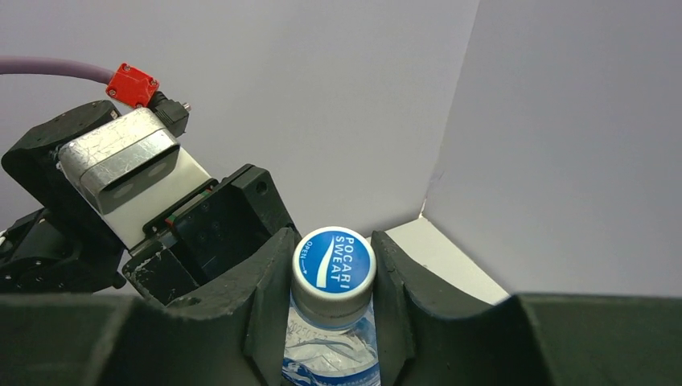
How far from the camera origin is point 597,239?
2.141ft

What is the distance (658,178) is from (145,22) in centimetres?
79.7

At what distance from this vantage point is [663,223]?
0.560m

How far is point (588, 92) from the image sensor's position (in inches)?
23.75

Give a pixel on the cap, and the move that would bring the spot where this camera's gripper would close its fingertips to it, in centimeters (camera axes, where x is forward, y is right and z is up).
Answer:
[334, 269], offset (-3.0, 0.2, -0.8)

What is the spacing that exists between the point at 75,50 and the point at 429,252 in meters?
0.848

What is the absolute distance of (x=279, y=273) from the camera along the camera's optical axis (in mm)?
107

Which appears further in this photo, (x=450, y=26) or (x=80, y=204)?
(x=450, y=26)

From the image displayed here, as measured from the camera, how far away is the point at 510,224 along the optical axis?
0.811m

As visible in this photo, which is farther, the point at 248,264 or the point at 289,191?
the point at 289,191

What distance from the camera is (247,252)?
8.59 inches

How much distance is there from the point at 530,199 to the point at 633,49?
1.060 ft

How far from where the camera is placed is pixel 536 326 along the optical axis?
3.2 cm

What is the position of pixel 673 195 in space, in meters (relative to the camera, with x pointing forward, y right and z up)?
(0.540, 0.525, -0.004)

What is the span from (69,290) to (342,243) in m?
0.240

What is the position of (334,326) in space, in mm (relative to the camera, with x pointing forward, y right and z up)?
(123, -2, -47)

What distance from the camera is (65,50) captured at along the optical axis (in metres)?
0.428
